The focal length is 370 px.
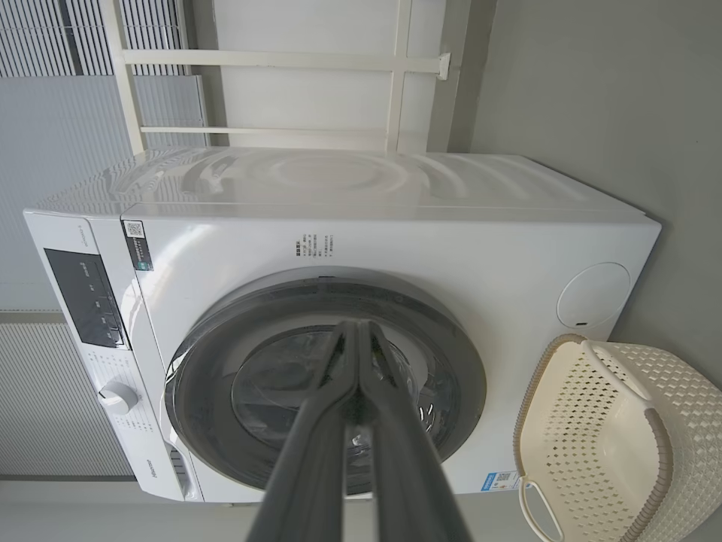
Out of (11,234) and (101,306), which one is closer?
(101,306)

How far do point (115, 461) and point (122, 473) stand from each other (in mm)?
95

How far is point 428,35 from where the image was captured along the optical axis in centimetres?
103.9

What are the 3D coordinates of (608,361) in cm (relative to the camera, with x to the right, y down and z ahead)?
(27.7, 10.2, 41.8)

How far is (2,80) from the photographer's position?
903 millimetres

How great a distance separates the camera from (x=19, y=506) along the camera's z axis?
61.41 inches

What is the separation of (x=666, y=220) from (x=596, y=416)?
296 millimetres

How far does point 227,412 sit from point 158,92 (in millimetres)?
910

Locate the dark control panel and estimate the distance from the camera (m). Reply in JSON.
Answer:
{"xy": [87, 297], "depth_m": 0.447}

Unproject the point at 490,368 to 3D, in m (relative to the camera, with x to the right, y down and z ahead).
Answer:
(0.195, 0.147, 0.562)

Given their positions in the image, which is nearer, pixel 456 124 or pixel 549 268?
pixel 549 268

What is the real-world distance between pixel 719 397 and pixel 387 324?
0.349 metres

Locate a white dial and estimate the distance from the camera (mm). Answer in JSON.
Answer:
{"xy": [116, 397], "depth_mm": 515}

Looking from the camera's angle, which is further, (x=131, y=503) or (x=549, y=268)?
(x=131, y=503)

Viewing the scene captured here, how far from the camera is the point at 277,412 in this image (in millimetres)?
589

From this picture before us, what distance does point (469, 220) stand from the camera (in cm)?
43.9

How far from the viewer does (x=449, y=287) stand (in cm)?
47.9

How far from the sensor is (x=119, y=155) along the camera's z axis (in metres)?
1.029

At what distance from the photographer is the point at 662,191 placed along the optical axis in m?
0.481
